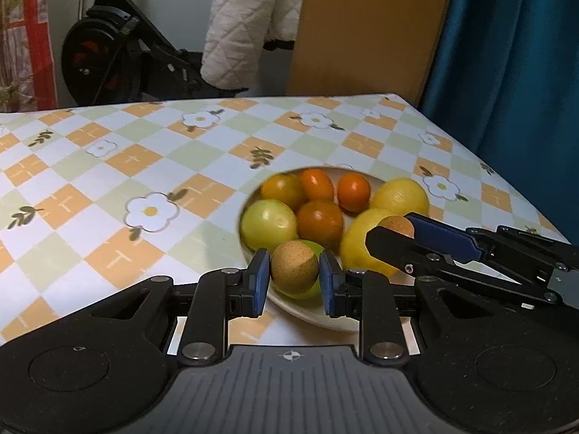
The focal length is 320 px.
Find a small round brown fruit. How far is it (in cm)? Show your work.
Location: (294, 261)
Endpoints: (294, 240), (294, 295)
Span in the image = 295 − 240 = 55 px
Actual span ≈ 2.6 cm
Distance from the camera = focal length × actual span / span in the image = 320 × 2.6 / 55 = 15.1 cm
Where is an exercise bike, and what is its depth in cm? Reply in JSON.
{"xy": [116, 53], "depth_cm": 101.4}
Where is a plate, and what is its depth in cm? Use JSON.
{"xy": [308, 309], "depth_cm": 22.9}
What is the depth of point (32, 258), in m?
0.217
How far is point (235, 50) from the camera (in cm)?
79.5
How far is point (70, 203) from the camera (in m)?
0.280
